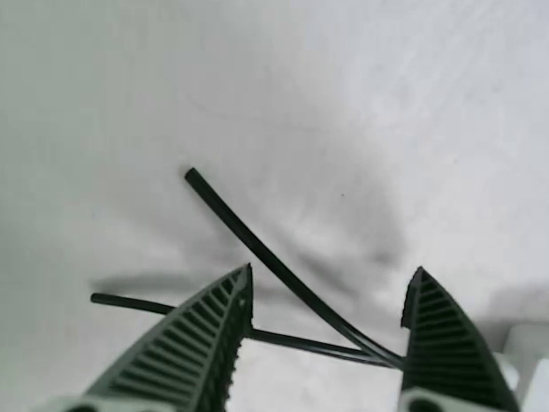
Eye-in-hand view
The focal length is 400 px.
> How far into the scene is the spot at pixel (90, 210), counting from the camera? A rough figure will do. Tell me briefly.
The depth is 13 cm.
> For this image, is the camera closer to the spot at pixel (344, 372) or not, when compared with the spot at pixel (114, 132)? (Y/N)
N
> i need the depth for the spot at pixel (364, 77)
A rough figure will do. Tell me briefly.
11 cm.
> does the spot at pixel (301, 51) exceed 22 cm in distance from the camera
(Y/N)
N
> Find the distance between the spot at pixel (173, 41) and the camera. A rough figure will do. Tell me briefly.
I'd estimate 11 cm.
> Work out how far the spot at pixel (522, 189) is from the camera's viewpoint. A rough figure will do. Tell me briefly.
Close to 12 cm.
> how far away is the spot at pixel (173, 41) from the spot at pixel (364, 77)
A rough figure will do. Tell me briefly.
About 5 cm, straight-line.
